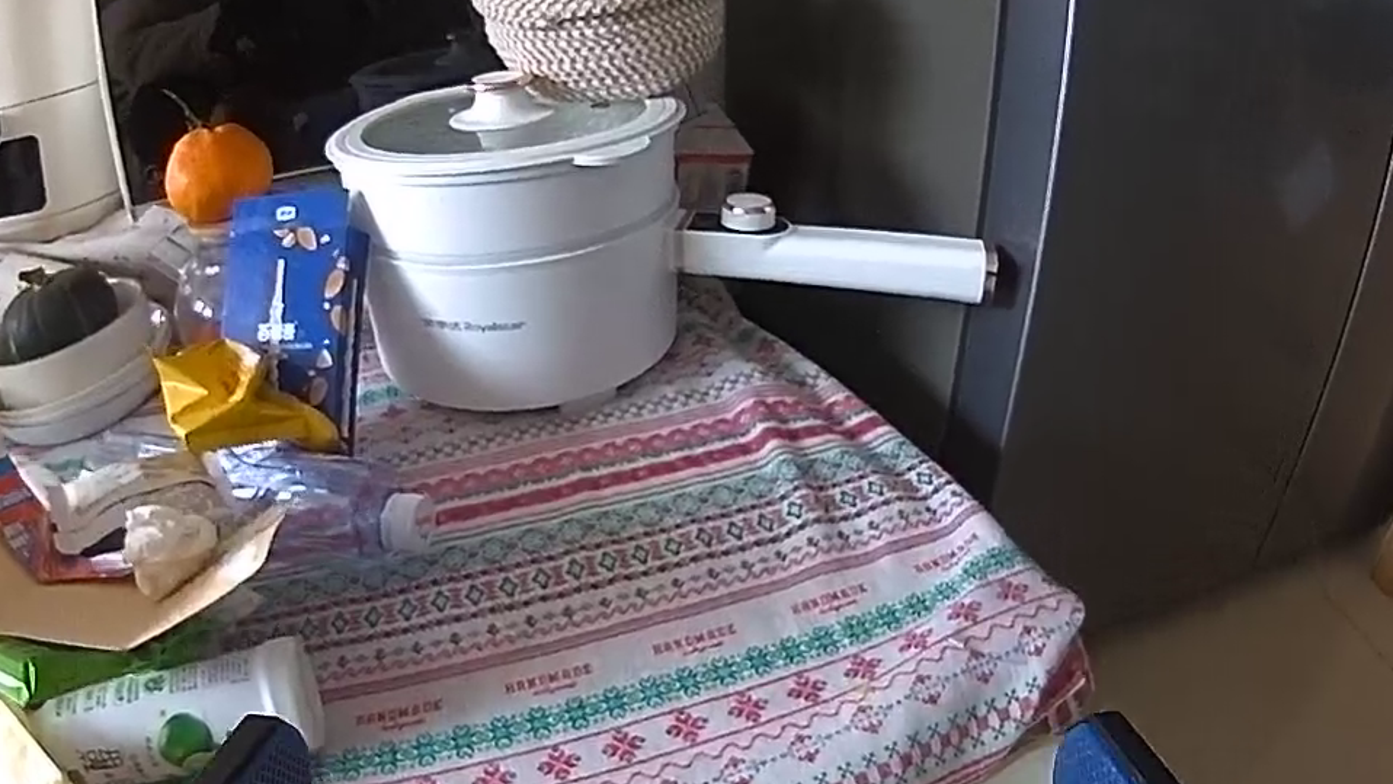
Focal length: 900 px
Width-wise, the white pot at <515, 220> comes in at 188 mm.
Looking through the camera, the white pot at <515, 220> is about 487 mm away.
